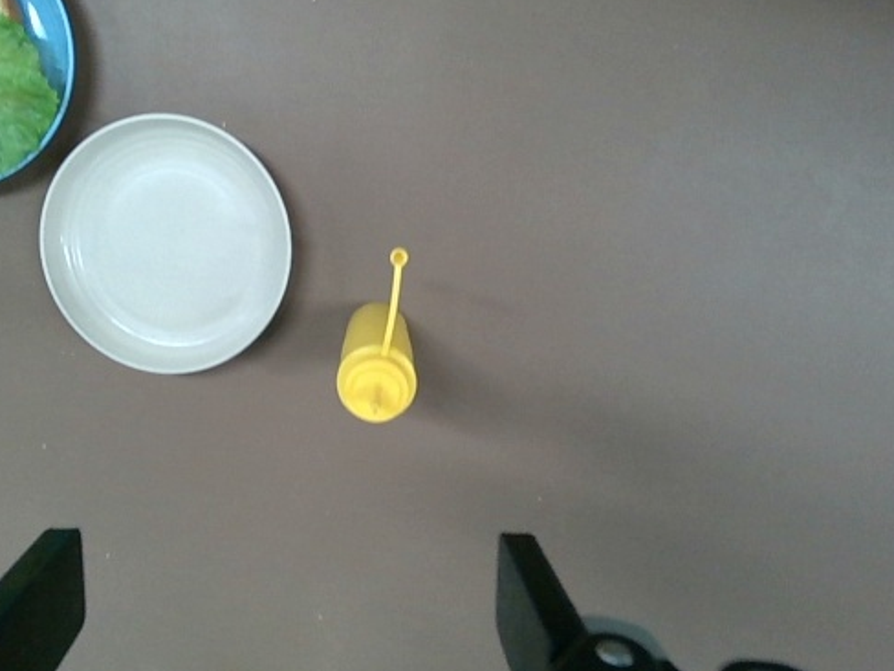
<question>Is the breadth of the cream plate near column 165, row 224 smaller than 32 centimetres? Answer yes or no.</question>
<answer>Yes</answer>
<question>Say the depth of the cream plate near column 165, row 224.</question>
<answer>The cream plate near column 165, row 224 sits about 55.8 centimetres away.</answer>
